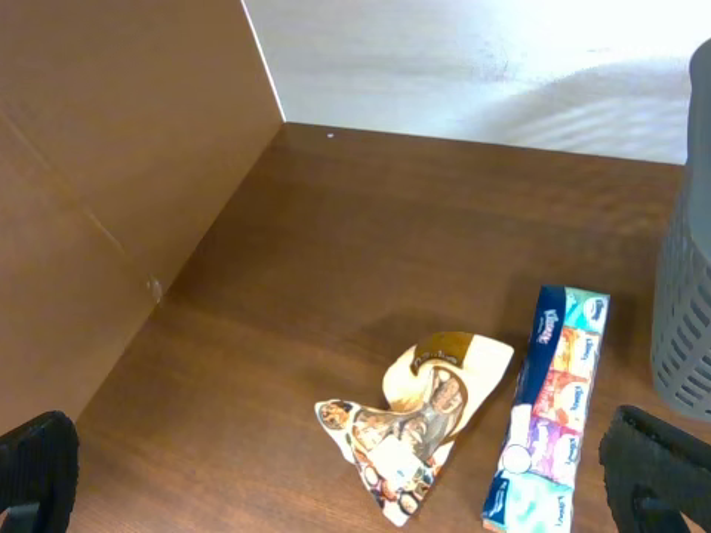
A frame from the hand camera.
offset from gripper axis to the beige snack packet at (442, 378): Right by 3.3 in, then down by 10.3 in.
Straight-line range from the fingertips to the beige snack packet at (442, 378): 17.3 in.
